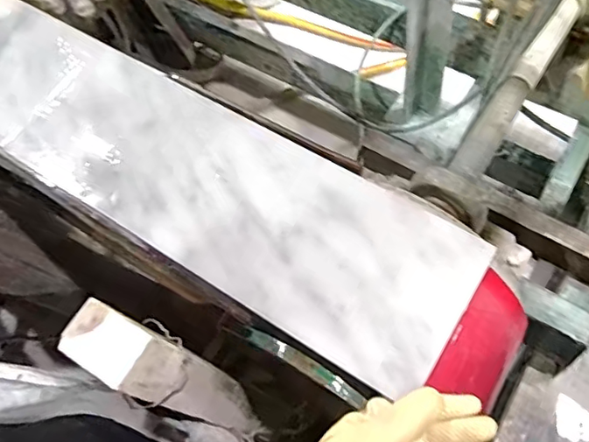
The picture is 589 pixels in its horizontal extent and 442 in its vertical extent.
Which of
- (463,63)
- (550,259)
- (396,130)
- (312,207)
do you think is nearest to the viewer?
(312,207)

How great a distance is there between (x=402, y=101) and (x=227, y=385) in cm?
58.7

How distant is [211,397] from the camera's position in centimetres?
59.0

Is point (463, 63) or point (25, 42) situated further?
point (463, 63)

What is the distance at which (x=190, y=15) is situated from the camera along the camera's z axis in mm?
1474

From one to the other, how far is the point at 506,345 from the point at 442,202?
0.188 metres

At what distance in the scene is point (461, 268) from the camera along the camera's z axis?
0.433 metres

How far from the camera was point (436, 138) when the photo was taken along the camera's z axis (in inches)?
37.75

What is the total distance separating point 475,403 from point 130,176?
0.363 meters

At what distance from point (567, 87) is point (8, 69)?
32.34 inches

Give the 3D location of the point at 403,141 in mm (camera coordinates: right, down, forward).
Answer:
(187, -135, 899)

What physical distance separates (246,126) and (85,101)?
0.560 feet

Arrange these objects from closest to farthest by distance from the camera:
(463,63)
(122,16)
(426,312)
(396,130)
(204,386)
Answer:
(426,312) → (204,386) → (396,130) → (463,63) → (122,16)

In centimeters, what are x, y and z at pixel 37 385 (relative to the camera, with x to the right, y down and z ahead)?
(-23.0, 14.8, 54.3)

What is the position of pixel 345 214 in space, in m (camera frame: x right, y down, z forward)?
(0.045, -0.006, 0.465)

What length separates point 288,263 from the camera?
1.519 feet

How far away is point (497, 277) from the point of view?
47.3cm

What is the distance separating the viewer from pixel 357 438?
1.220 ft

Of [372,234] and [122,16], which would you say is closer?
[372,234]

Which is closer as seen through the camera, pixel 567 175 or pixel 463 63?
pixel 567 175

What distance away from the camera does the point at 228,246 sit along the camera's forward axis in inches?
19.01

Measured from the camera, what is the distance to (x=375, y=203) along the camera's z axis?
1.510 ft

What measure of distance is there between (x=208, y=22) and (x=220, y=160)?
1056 millimetres
